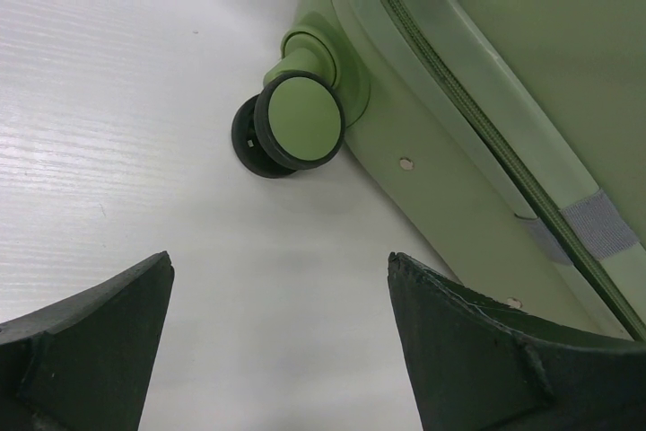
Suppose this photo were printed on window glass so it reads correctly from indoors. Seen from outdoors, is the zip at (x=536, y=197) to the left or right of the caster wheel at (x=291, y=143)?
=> left
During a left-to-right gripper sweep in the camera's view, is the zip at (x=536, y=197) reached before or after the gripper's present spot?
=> after
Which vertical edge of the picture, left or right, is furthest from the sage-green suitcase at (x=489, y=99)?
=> left
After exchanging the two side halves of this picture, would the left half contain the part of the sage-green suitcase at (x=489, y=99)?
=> yes
